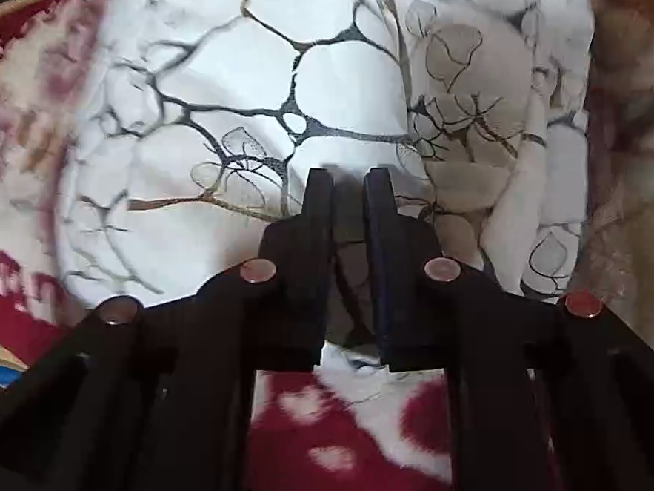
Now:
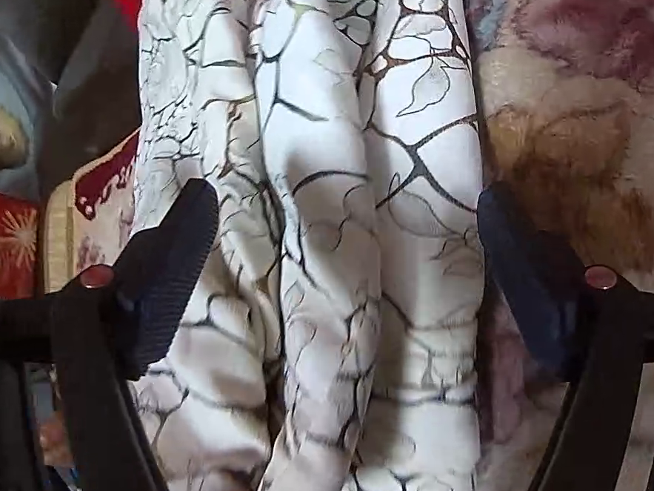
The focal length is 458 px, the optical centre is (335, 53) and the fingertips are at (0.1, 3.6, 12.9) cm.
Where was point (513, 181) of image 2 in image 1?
out of view
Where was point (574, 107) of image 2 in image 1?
out of view
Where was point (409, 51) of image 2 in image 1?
out of view
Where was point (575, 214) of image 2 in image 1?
out of view
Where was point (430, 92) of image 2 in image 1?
out of view
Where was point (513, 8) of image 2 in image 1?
out of view
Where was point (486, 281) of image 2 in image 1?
[595, 19]
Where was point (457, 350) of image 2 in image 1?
[581, 73]
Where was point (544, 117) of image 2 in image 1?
out of view
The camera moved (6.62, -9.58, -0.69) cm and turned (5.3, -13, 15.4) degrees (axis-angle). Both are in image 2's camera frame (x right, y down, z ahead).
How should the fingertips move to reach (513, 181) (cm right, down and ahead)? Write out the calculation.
In image 1: out of view, so can't triangulate
Depth ≈ 14.1 cm
Right of the camera ≈ 6.0 cm
Down from the camera ≈ 4.3 cm
From the fingertips = (right, down, depth) - fingertips = (6.0, 4.3, 14.1) - (0.1, 3.6, 12.9) = (5.9, 0.7, 1.2) cm
If I closed now, would that point be between the fingertips? no
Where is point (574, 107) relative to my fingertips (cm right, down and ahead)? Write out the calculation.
In image 1: out of view, so can't triangulate
Depth ≈ 13.7 cm
Right of the camera ≈ 8.0 cm
Down from the camera ≈ 1.8 cm
From the fingertips = (right, down, depth) - fingertips = (8.0, 1.8, 13.7) - (0.1, 3.6, 12.9) = (7.9, -1.8, 0.8) cm
If I closed now, would that point be between the fingertips? no
